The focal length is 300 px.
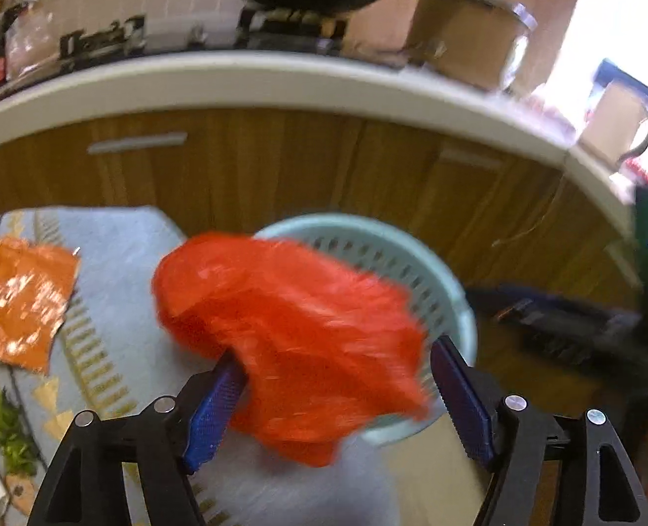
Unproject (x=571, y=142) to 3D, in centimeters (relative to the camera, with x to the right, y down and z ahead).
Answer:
(59.1, -29.6, 50.6)

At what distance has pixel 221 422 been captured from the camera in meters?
0.085

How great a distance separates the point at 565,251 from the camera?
0.481 meters

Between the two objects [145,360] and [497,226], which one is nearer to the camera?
[145,360]

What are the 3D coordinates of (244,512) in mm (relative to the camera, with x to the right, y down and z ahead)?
(-46, 134, 118)

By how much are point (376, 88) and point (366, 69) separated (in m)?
0.049

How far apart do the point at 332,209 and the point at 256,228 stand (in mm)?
123

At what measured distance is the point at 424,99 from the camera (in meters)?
0.338

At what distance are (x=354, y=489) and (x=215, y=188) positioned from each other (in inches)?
15.21

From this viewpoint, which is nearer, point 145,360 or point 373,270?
point 145,360

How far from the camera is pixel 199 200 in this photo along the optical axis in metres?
0.405

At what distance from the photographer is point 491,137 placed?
0.397m

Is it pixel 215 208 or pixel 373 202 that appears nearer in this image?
pixel 215 208

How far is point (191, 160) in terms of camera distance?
13.95 inches

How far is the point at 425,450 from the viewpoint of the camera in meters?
0.696

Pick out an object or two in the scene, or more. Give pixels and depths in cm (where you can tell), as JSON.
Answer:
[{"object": "blue patterned cloth", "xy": [115, 264], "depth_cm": 20.1}, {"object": "crumpled red plastic bag", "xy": [292, 333], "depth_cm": 11.3}, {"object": "light blue perforated basket", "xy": [390, 245], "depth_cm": 37.7}, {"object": "orange foil wrapper", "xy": [21, 304]}]

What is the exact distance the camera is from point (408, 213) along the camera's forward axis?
1.686 ft

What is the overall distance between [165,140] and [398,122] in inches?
12.00
